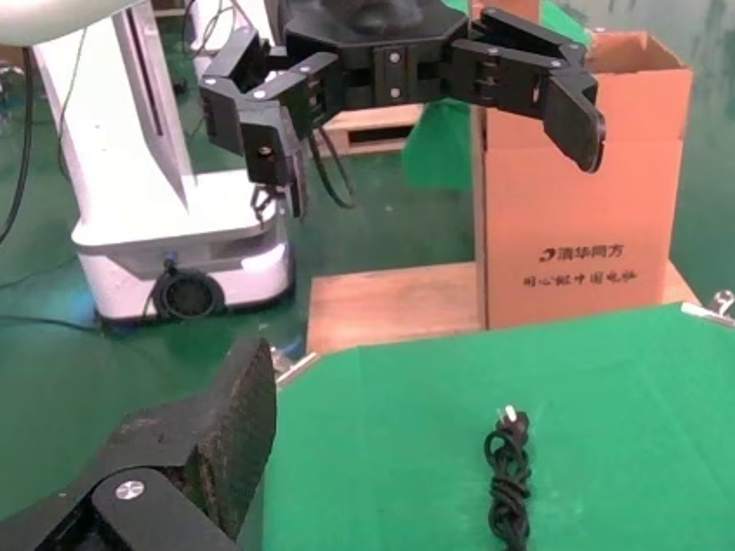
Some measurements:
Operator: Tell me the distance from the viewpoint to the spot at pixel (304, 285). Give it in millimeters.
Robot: I'd estimate 2507mm.
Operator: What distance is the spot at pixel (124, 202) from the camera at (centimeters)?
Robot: 230.4cm or so.
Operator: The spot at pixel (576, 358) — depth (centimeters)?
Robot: It's about 90.2cm away.
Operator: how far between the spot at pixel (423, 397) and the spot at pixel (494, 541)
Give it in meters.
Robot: Somewhere around 0.227m.
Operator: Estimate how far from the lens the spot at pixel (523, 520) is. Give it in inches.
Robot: Around 27.2in.
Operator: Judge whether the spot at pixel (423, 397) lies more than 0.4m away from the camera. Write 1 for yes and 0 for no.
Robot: 1
